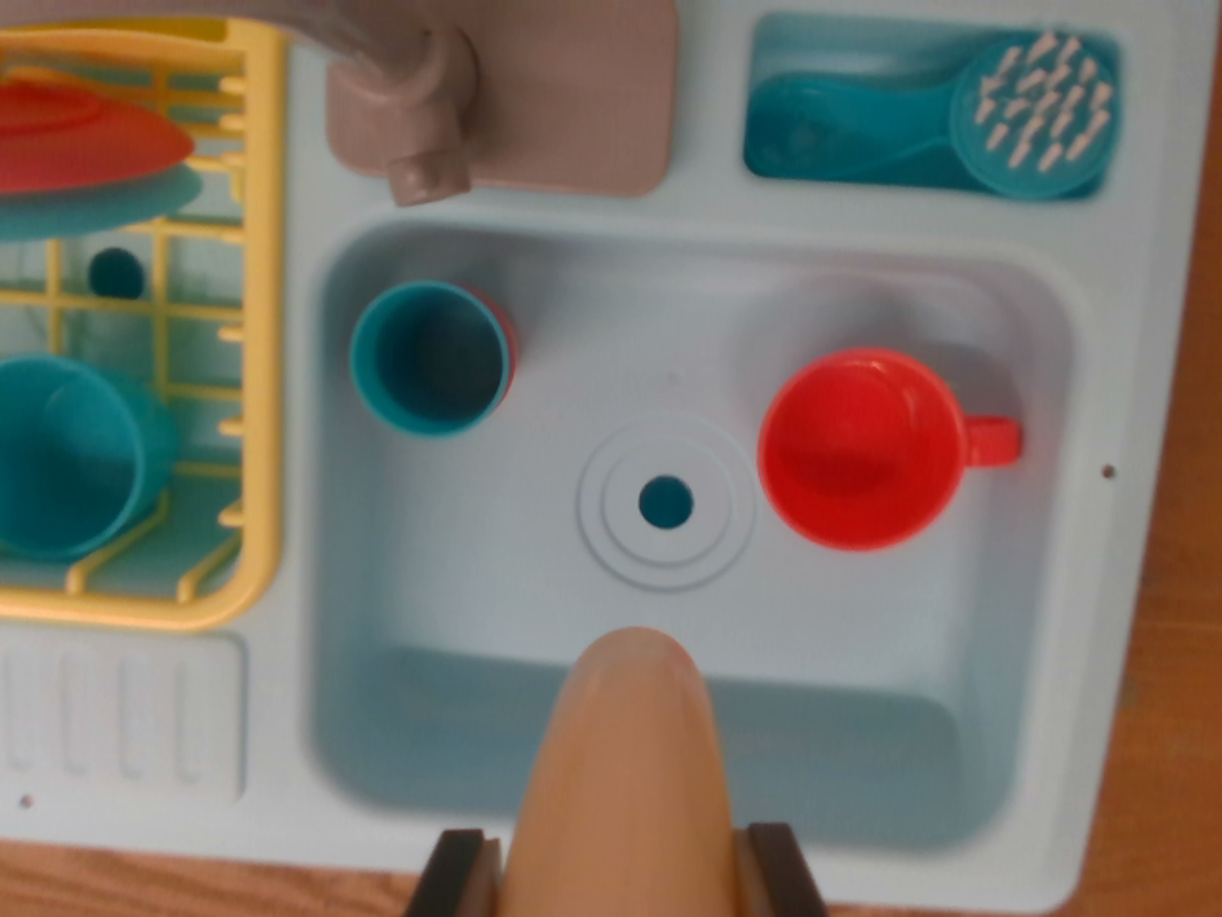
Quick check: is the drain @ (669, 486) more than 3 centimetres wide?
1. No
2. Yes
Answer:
2
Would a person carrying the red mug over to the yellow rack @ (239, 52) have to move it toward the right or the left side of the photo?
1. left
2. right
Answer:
1
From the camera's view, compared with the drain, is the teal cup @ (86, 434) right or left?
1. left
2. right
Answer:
1
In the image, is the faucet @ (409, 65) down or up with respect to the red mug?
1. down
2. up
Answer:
2
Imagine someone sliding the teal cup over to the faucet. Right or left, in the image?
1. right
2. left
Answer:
1
